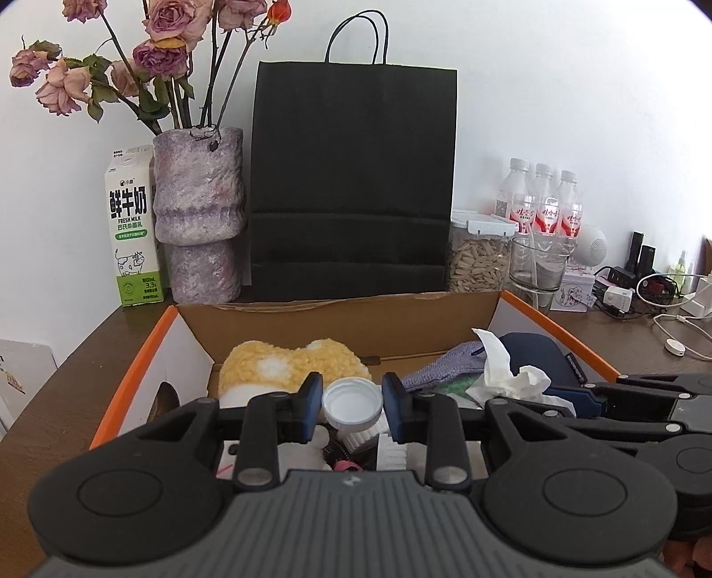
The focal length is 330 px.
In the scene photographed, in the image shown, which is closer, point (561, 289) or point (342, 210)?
point (342, 210)

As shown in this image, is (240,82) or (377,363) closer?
(377,363)

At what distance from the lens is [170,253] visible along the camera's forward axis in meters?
0.411

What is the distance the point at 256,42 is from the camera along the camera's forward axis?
37.6 cm

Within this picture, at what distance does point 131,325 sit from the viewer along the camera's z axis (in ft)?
1.201

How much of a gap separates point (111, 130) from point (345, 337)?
0.515 meters

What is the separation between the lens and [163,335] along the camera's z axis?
0.222 m

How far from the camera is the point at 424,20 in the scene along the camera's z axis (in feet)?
1.264

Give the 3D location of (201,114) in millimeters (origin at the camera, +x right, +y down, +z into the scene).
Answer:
(-181, -219, 323)

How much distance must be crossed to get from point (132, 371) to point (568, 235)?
64.0 cm

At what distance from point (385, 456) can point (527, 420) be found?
0.105m

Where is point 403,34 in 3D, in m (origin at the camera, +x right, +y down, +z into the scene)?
(0.079, -0.412, 0.395)

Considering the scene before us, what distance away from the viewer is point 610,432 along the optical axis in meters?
0.089

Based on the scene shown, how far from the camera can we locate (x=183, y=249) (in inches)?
15.45

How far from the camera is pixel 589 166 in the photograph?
19.85 inches

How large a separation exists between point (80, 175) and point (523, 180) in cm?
76.3

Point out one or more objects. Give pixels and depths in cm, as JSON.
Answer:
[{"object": "black bag", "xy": [352, 178], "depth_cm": 38.2}, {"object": "yellow plush", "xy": [267, 365], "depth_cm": 19.0}, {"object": "box", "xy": [134, 378], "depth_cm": 16.6}, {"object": "white cap", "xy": [353, 403], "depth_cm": 13.7}]

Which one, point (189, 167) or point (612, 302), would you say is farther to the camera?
point (612, 302)
